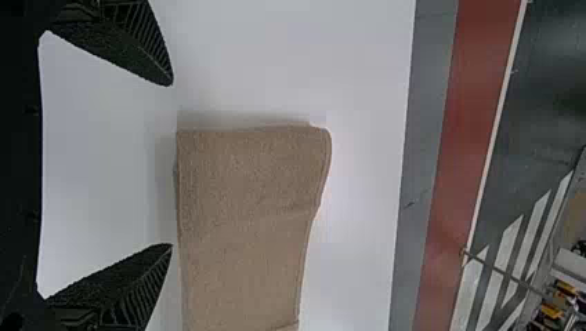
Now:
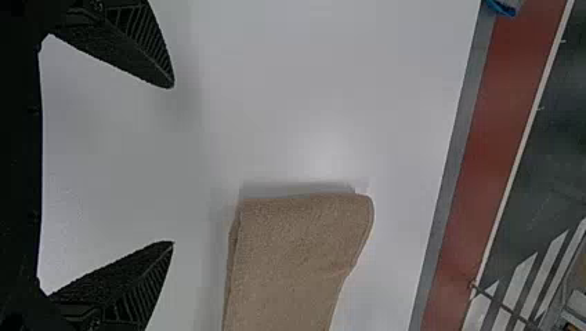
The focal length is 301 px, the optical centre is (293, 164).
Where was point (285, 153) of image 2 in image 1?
[224, 78]
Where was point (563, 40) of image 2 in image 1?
[529, 1]
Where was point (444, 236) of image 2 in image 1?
[431, 205]
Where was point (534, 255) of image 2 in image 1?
[520, 218]
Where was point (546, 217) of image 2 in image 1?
[528, 179]
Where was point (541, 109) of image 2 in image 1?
[514, 72]
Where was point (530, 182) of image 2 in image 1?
[510, 146]
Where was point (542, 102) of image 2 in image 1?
[515, 64]
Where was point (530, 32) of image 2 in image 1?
out of view
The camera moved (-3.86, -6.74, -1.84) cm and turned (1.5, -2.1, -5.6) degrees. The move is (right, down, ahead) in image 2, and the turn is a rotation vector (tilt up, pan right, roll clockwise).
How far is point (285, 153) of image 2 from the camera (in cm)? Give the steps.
Match in image 1: (224, 78)
Lens distortion: small
With the camera's turn undone = (224, 78) rotated by (-1.5, 2.1, 5.6) degrees = (244, 81)
Parallax in y = 81 - 153 = -72 px
Pixels from centre = 81 - 164 = -83 px
Depth = (focal length * move down - pixels from centre * move ahead) / parallax = (301 * (-6.74) - (-83) * (-1.84)) / (-72) = (-2028.74 - 152.72) / (-72) = -2181.46 / (-72) = 30.3 cm
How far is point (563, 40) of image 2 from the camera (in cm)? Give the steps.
Match in image 1: (529, 1)
Lens distortion: small
With the camera's turn undone = (529, 1) rotated by (-1.5, 2.1, 5.6) degrees = (559, 31)
Parallax in y = 31 - 40 = -9 px, too small to triangulate
Depth by eye ~ 224.1 cm
